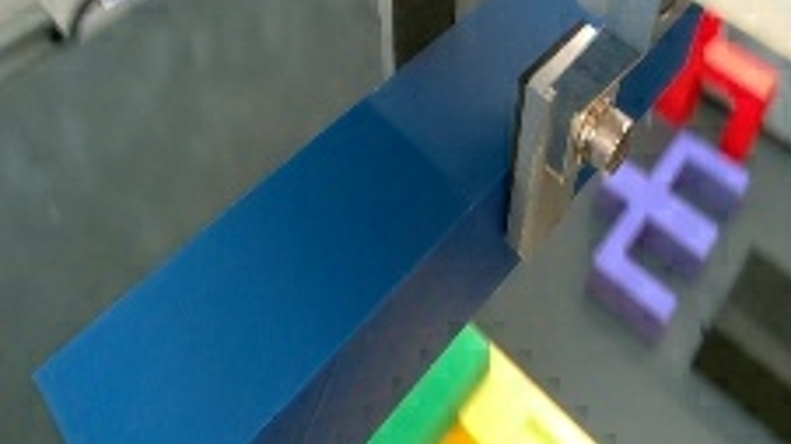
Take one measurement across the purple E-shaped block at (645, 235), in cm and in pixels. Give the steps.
Real span: about 15.5 cm
Opposite edges: (606, 302), (701, 142)
Apparent span = sqrt((701 - 606)^2 + (302 - 142)^2) = 186 px
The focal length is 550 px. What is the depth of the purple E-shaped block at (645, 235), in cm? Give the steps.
Depth = focal length * real span / apparent span = 550 * 15.5 / 186 = 45.8 cm
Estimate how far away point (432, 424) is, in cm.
32.8
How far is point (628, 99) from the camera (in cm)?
18.4
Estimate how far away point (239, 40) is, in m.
0.438
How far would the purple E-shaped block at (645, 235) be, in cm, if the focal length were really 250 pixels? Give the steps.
Depth = focal length * real span / apparent span = 250 * 15.5 / 186 = 20.8 cm
